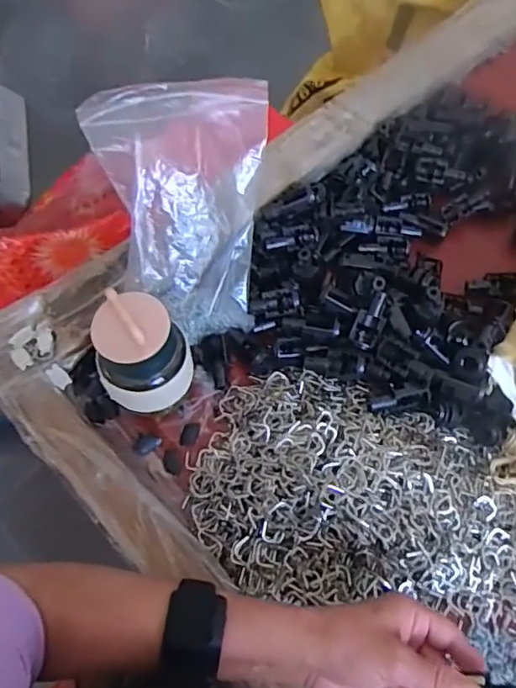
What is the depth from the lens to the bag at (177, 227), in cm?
48.6
